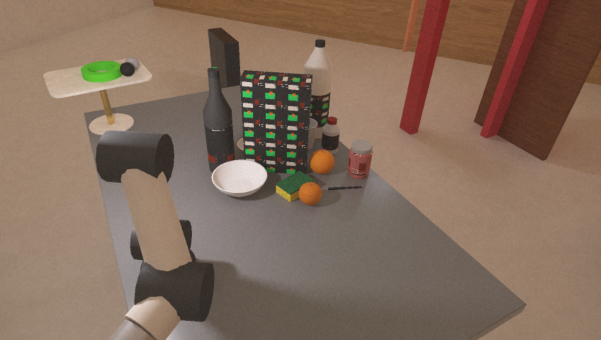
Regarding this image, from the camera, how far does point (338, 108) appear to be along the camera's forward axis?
9.271 feet

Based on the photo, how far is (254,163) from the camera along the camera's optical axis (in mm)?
1115

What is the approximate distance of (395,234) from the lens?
3.169 feet

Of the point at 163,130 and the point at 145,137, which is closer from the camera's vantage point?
the point at 145,137

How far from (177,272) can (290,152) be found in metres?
0.592

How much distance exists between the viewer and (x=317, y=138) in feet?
4.290

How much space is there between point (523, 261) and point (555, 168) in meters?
0.896

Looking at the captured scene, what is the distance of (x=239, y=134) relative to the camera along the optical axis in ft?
4.307

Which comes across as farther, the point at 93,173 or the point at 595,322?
the point at 93,173

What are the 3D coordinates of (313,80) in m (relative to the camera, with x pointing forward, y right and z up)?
(1.197, 0.040, 0.273)

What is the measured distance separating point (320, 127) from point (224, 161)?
357mm

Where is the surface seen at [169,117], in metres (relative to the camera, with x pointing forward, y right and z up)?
(1.387, -0.460, 0.183)

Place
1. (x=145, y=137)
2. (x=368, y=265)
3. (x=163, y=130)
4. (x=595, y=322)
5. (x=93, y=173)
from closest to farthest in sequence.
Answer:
(x=145, y=137)
(x=368, y=265)
(x=163, y=130)
(x=595, y=322)
(x=93, y=173)

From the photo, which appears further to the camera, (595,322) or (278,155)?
(595,322)

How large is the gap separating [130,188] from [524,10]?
95.47 inches

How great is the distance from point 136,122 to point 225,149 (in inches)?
18.06

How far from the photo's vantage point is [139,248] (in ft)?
2.435

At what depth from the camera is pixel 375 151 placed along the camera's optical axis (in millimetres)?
2377

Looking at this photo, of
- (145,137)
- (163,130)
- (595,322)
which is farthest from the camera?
(595,322)

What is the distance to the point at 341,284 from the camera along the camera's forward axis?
0.838 m

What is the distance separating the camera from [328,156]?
1119 mm

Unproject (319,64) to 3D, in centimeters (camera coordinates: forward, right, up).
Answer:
(117.5, 5.6, 31.4)

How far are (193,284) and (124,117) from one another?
3.248 ft
